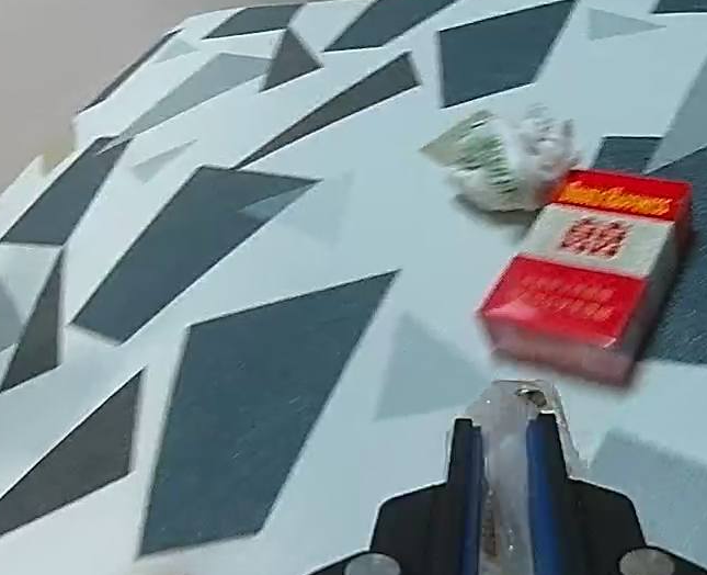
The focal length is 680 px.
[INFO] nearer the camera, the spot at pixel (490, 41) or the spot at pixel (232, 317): The spot at pixel (232, 317).
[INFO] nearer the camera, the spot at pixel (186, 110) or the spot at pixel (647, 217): The spot at pixel (647, 217).
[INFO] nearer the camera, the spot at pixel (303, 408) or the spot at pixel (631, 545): The spot at pixel (631, 545).
